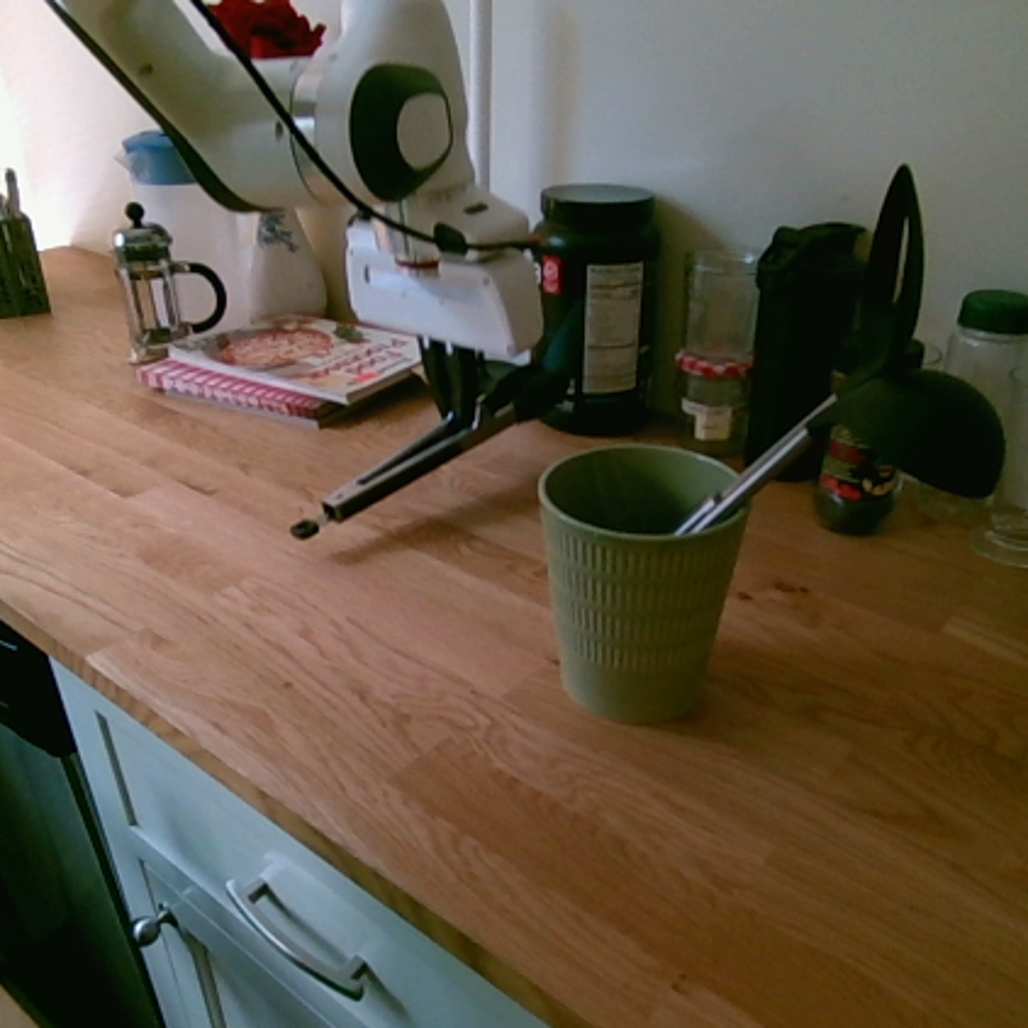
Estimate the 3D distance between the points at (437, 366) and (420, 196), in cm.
15.4
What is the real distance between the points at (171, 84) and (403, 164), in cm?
14.8
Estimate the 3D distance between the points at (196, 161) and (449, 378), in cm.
26.0
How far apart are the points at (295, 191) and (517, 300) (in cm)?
17.8
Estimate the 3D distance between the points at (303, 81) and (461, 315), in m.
0.208
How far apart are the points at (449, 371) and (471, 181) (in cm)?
15.6
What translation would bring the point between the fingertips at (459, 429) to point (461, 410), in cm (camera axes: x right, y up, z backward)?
0.4, 1.4, 2.4
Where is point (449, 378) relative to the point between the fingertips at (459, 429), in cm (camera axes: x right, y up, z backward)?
-0.5, 3.7, 4.4
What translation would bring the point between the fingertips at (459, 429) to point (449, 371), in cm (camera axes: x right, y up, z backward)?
-0.5, 4.3, 4.9
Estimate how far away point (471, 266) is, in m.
0.719
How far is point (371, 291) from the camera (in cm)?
82.6
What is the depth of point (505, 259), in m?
0.724
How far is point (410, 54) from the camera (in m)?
0.644
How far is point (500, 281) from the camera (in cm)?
71.6
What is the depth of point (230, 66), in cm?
63.7
